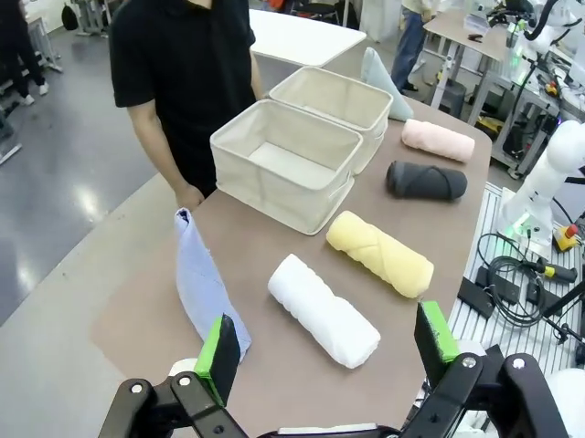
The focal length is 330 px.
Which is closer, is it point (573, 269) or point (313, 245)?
point (313, 245)

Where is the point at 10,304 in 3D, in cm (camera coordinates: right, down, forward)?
(-164.1, 48.0, 139.4)

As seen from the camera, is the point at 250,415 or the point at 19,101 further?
the point at 19,101

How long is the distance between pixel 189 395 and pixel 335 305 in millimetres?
474

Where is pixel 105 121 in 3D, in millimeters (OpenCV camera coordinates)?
(-1599, -871, 2464)

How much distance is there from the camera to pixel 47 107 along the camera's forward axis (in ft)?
8.776

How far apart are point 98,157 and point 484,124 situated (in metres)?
2.972

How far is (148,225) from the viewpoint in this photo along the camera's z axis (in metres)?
1.776

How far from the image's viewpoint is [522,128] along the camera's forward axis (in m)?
2.089

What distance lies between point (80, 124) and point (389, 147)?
107.14 inches

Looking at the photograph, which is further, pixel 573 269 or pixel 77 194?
pixel 77 194

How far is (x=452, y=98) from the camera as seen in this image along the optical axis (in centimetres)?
230.1

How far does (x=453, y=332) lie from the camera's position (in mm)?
732

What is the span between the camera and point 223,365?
0.364 feet

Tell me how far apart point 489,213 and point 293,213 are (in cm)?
72.5

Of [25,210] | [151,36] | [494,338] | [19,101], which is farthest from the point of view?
[19,101]

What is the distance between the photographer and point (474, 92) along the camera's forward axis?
2.545 meters

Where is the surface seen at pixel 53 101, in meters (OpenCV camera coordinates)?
(-2.540, -1.295, 2.733)

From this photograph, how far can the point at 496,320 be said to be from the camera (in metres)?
0.740

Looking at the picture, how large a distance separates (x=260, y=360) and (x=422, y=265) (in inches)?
13.55

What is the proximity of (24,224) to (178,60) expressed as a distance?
1933 millimetres

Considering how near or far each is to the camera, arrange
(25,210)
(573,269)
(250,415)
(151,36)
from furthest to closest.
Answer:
1. (25,210)
2. (573,269)
3. (151,36)
4. (250,415)

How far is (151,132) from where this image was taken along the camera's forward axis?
79.4 cm
